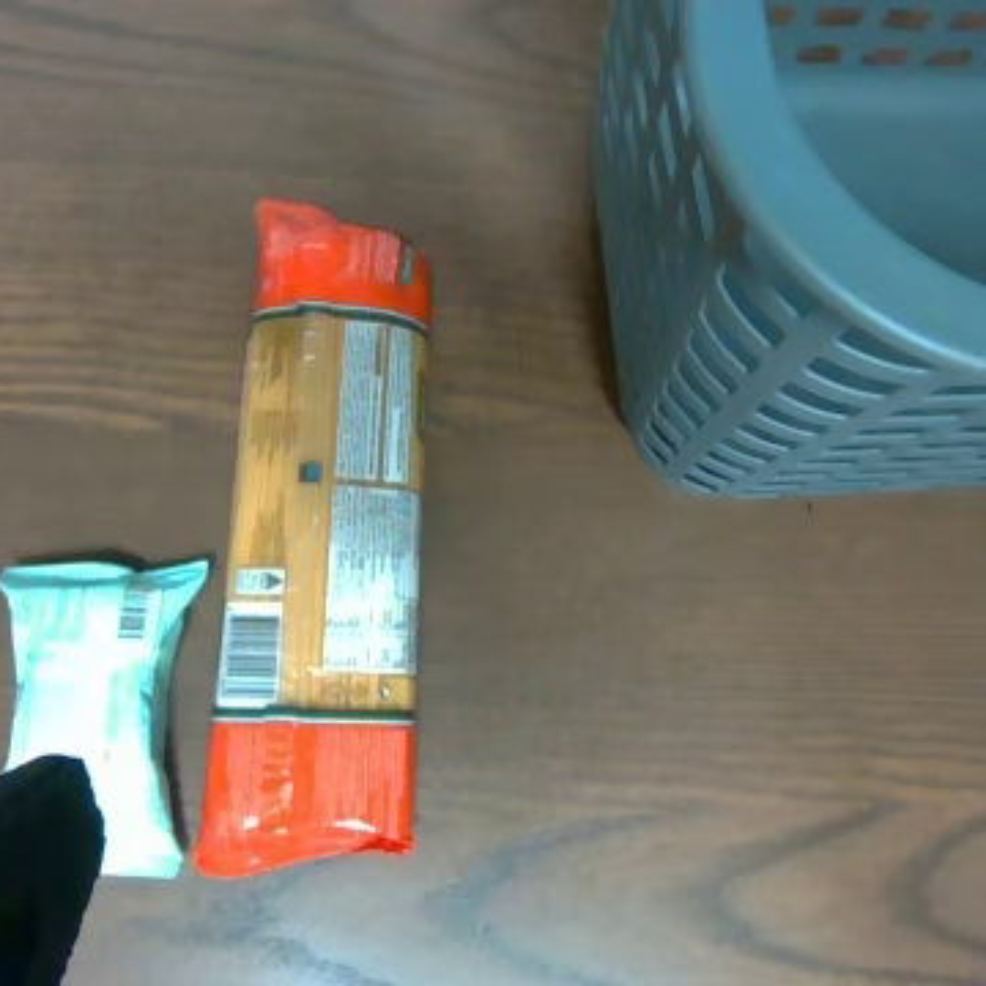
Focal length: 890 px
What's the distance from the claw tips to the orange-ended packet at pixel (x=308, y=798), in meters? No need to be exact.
Approximately 0.29 m.

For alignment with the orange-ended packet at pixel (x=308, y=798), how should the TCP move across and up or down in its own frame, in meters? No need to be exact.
0.08 m left, 0.20 m down.

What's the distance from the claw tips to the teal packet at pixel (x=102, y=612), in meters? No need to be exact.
Approximately 0.32 m.

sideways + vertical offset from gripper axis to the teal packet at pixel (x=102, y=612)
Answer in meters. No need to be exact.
0.17 m left, 0.13 m down.

